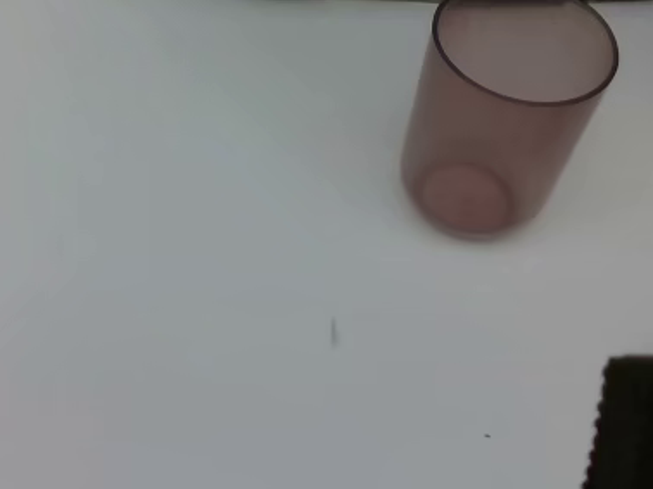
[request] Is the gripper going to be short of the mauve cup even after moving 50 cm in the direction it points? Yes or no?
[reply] No.
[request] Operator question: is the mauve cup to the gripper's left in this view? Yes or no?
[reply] No.
